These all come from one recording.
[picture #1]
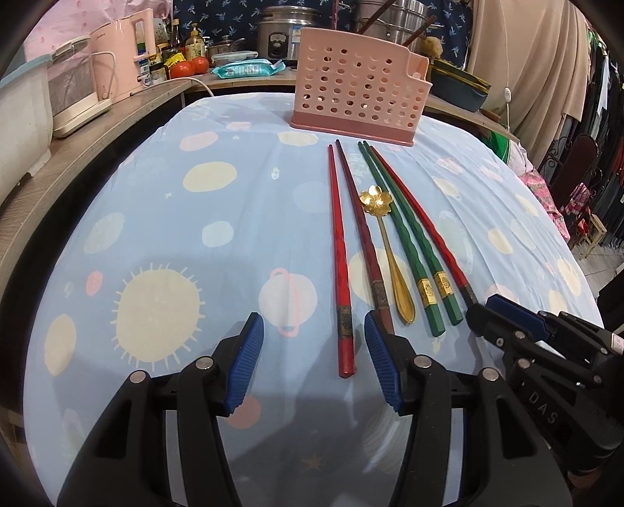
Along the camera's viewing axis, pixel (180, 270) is 5.5 inches out.
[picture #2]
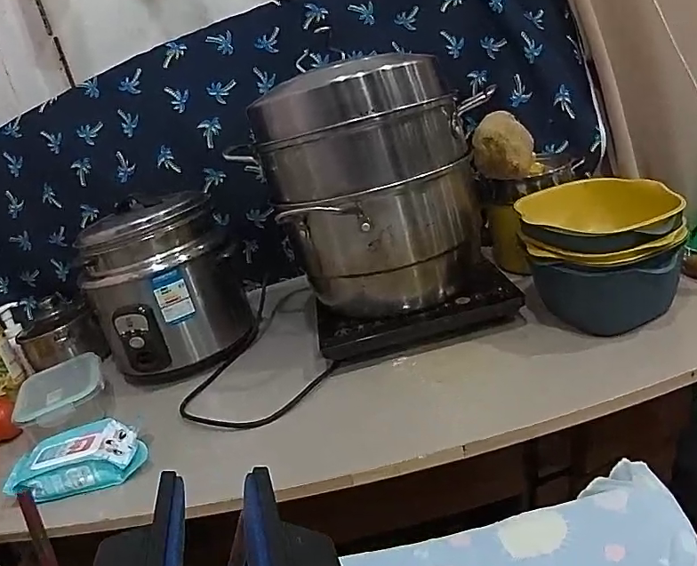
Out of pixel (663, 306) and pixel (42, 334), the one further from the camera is pixel (42, 334).
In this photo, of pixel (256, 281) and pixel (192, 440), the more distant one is pixel (256, 281).
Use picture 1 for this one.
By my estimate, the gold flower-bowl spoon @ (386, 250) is 6.7 inches from the camera.
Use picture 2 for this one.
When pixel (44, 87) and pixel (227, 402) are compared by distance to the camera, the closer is pixel (227, 402).
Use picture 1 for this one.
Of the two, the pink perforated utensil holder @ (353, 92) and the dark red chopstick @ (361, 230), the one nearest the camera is the dark red chopstick.
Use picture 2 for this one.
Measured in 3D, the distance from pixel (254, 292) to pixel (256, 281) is 1.1 inches.
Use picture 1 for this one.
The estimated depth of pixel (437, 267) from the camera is 6.3 inches.
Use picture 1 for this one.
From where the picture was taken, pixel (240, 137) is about 10.2 inches away.
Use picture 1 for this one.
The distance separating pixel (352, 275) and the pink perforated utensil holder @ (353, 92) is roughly 9.7 inches.
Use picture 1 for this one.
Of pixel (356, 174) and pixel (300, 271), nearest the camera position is pixel (300, 271).
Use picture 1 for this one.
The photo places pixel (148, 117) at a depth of 11.9 inches.
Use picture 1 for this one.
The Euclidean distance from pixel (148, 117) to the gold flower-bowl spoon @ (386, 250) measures 17.3 inches.
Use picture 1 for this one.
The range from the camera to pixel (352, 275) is 6.0 inches.
